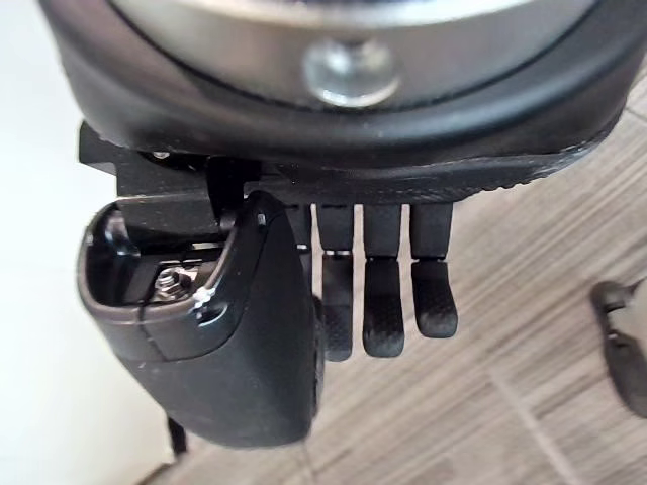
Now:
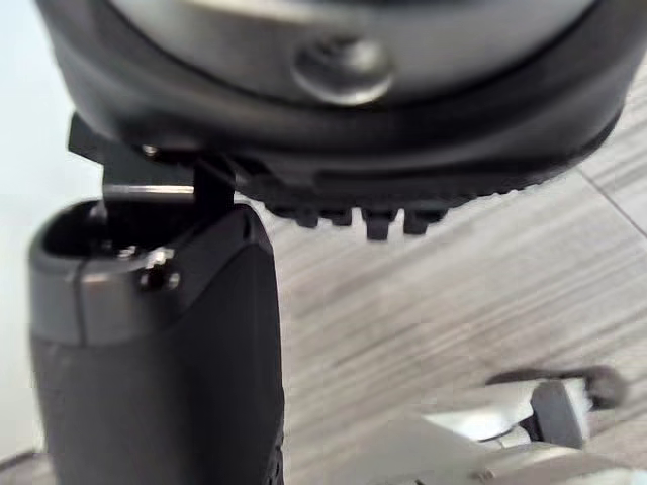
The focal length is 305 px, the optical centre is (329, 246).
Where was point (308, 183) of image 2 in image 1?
on the gripper
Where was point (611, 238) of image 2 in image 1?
out of view
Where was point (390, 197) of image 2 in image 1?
on the gripper
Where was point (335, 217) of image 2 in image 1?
on the gripper
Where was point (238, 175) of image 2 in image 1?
on the gripper
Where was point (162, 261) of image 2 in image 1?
moved
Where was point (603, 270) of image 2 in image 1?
out of view
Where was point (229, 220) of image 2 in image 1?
on the gripper
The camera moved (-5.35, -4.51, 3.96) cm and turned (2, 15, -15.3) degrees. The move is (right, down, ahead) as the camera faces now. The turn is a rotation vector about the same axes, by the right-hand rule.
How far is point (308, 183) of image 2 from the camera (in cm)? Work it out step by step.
Same point in image 1: it moves with the camera, so can't triangulate
Depth ~ 6.5 cm
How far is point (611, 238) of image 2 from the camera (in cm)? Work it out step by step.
Same point in image 1: out of view, so can't triangulate
Depth ~ 49.3 cm
